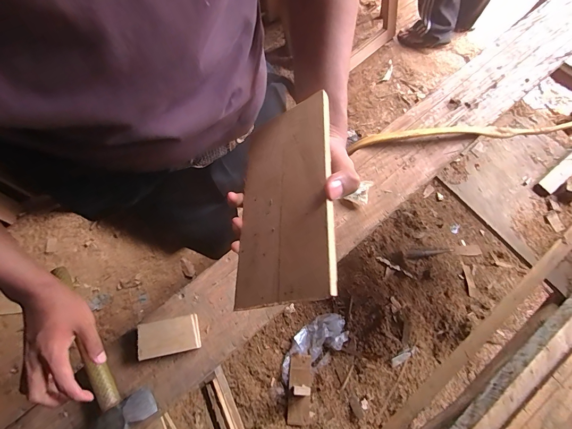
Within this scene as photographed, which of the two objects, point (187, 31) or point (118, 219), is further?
point (118, 219)

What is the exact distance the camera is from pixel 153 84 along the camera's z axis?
0.859 ft

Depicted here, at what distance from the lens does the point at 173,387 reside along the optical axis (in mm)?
510

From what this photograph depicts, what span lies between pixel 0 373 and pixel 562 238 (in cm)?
192.3

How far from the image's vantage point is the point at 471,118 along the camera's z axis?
2.287 ft

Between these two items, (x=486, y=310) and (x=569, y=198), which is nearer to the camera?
(x=569, y=198)

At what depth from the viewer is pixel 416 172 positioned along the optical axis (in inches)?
25.60

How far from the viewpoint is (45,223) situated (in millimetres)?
1322

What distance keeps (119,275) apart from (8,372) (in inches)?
20.42

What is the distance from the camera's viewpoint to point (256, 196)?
0.350m

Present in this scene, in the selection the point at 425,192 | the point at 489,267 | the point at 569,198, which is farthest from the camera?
the point at 425,192

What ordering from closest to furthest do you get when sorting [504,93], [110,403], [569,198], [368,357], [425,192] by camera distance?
[110,403], [504,93], [569,198], [368,357], [425,192]

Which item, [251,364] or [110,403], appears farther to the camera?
[251,364]

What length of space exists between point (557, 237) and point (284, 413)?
38.41 inches

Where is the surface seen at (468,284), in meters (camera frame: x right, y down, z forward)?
(0.695, 0.267, 1.225)

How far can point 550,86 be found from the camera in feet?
5.114

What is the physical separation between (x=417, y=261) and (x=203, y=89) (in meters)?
1.170

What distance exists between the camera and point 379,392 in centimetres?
108.7

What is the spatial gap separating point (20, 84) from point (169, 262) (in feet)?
3.888

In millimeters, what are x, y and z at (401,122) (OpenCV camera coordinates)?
(247, -198, 689)

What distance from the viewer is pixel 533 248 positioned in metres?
0.859

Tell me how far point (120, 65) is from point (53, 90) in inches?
1.90

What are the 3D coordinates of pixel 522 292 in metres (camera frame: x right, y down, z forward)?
(0.605, 0.201, 0.823)
